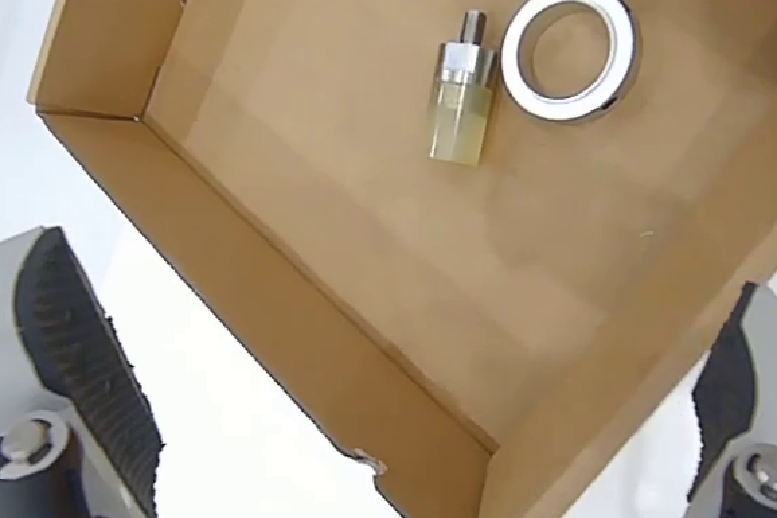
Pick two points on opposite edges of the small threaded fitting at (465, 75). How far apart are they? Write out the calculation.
Real span ≈ 6.0 cm
Edge pixels: (451, 161), (476, 11)
Apparent span = √((476 − 451)² + (161 − 11)²) = 152 px
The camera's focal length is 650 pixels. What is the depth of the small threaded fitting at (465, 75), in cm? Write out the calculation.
Distance = focal length × real span ÷ apparent span = 650 × 6.0 ÷ 152 = 25.7 cm
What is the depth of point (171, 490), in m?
0.403
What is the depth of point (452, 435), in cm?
26.9
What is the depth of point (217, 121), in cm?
34.8
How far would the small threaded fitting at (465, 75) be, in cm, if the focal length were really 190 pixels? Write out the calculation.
Distance = focal length × real span ÷ apparent span = 190 × 6.0 ÷ 152 = 7.5 cm
